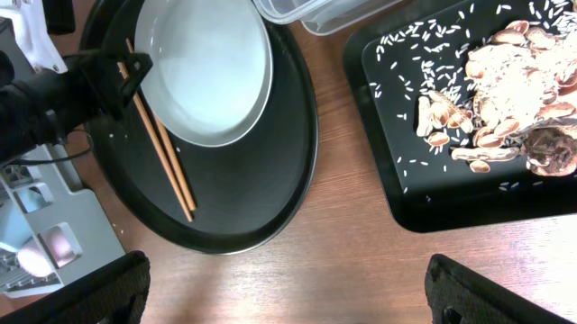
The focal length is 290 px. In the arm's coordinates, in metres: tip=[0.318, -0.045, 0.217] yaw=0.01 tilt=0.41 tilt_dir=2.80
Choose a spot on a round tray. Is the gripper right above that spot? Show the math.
Round tray: at (249, 176)
Where the gripper would land: (368, 142)
Offset right in the picture ≈ -0.143 m
Offset up in the picture ≈ -0.063 m
Picture right, in the arm's axes = (cos(yaw), sin(yaw)) = (cos(0.01), sin(0.01)) = (1.000, 0.010)
Picture up, in the arm's axes = (-sin(yaw), cos(yaw)) = (-0.010, 1.000)
Move = offset right · picture right + offset up · picture up = -0.143 · (1.000, 0.010) + (-0.063) · (-0.010, 1.000) = (-0.142, -0.064) m
Target = tip + move = (0.318, -0.045) + (-0.142, -0.064) = (0.176, -0.109) m
Distance to move = √((-0.142)² + (-0.064)²) = 0.156 m
Lined up (within 0.02 m)? 0.156 ≥ 0.02, so no
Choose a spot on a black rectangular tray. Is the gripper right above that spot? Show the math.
Black rectangular tray: at (455, 198)
Where the gripper would land: (368, 142)
Offset right in the picture ≈ 0.082 m
Offset up in the picture ≈ -0.053 m
Picture right, in the arm's axes = (cos(yaw), sin(yaw)) = (cos(0.01), sin(0.01)) = (1.000, 0.010)
Picture up, in the arm's axes = (-sin(yaw), cos(yaw)) = (-0.010, 1.000)
Move = offset right · picture right + offset up · picture up = 0.082 · (1.000, 0.010) + (-0.053) · (-0.010, 1.000) = (0.083, -0.052) m
Target = tip + move = (0.318, -0.045) + (0.083, -0.052) = (0.401, -0.097) m
Distance to move = √(0.083² + (-0.052)²) = 0.098 m
Lined up (within 0.02 m)? 0.098 ≥ 0.02, so no
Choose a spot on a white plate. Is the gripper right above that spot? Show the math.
White plate: at (201, 36)
Where the gripper would land: (368, 142)
Offset right in the picture ≈ -0.196 m
Offset up in the picture ≈ 0.102 m
Picture right, in the arm's axes = (cos(yaw), sin(yaw)) = (cos(0.01), sin(0.01)) = (1.000, 0.010)
Picture up, in the arm's axes = (-sin(yaw), cos(yaw)) = (-0.010, 1.000)
Move = offset right · picture right + offset up · picture up = -0.196 · (1.000, 0.010) + 0.102 · (-0.010, 1.000) = (-0.197, 0.100) m
Target = tip + move = (0.318, -0.045) + (-0.197, 0.100) = (0.121, 0.055) m
Distance to move = √((-0.197)² + 0.100²) = 0.221 m
Lined up (within 0.02 m)? 0.221 ≥ 0.02, so no
